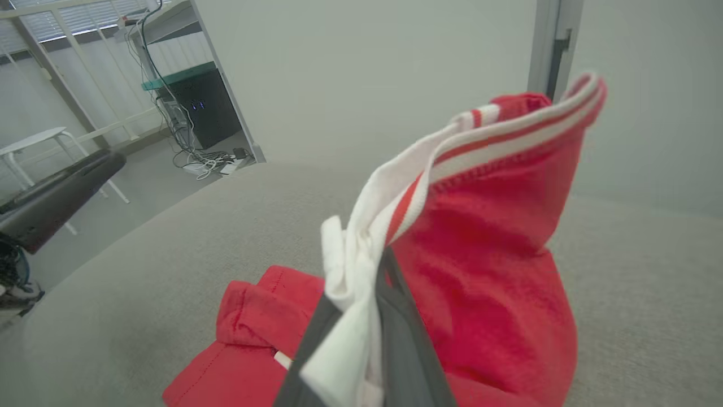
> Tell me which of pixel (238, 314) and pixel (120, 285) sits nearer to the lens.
pixel (238, 314)
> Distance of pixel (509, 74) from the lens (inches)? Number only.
21.5
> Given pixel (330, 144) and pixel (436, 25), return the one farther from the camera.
pixel (330, 144)
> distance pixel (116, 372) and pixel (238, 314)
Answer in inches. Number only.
5.7
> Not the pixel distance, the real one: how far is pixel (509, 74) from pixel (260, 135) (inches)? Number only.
35.7
